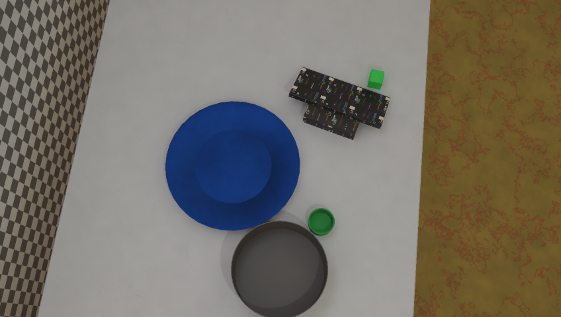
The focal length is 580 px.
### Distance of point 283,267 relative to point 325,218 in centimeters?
10.9

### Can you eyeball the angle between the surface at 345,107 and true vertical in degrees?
65

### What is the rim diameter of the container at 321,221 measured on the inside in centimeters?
4.0

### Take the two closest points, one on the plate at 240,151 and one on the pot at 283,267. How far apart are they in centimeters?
1.0

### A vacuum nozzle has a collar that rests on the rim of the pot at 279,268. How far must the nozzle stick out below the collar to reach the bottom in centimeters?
6.7

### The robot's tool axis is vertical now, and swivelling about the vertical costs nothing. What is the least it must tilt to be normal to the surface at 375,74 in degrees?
0

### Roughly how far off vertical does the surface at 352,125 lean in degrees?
90

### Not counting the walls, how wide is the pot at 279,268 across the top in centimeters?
14.9

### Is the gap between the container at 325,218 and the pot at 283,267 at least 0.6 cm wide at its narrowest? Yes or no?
yes

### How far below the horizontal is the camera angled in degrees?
74

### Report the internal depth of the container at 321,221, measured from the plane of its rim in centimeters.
2.4

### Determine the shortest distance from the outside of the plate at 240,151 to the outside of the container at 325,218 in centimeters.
4.4

